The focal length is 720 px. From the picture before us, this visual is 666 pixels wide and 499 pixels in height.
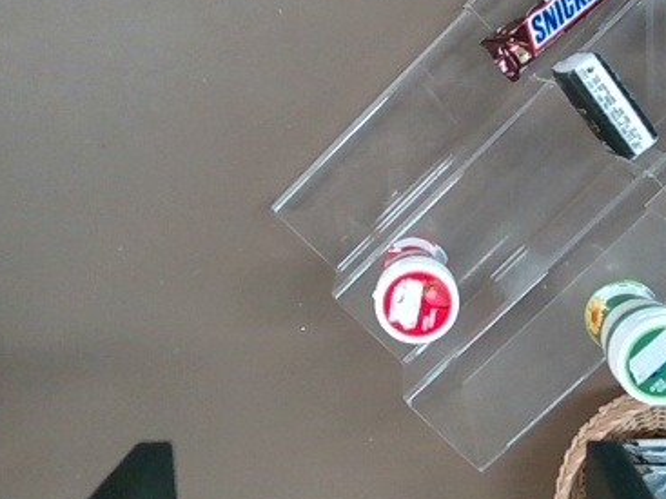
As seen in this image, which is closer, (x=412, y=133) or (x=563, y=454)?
(x=412, y=133)

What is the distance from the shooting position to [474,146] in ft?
1.926

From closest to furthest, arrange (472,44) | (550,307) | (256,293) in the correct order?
(550,307) → (472,44) → (256,293)

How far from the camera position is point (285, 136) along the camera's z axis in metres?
0.603

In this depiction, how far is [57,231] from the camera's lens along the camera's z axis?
640 mm

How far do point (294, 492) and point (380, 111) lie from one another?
0.347 m

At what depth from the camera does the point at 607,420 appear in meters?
0.592

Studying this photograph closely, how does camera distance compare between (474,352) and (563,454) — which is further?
(563,454)

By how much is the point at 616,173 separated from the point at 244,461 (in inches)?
16.19

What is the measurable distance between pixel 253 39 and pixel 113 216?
19.0cm

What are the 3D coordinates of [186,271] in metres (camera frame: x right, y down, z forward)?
(-0.123, 0.018, 0.637)

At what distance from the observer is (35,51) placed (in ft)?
1.995

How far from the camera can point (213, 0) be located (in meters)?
0.583

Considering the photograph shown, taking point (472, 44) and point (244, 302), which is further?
point (244, 302)

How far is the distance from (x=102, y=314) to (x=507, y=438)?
35.6 centimetres

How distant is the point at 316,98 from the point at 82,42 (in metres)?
0.190

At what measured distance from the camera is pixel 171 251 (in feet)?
2.082

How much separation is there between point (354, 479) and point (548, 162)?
1.082ft

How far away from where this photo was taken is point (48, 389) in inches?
26.57

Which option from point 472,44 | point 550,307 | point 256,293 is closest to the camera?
point 550,307

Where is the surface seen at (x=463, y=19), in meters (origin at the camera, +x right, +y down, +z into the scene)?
(0.104, -0.186, 0.562)

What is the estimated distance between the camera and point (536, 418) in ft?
1.716

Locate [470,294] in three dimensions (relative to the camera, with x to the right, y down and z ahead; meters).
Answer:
(0.117, 0.038, 0.605)
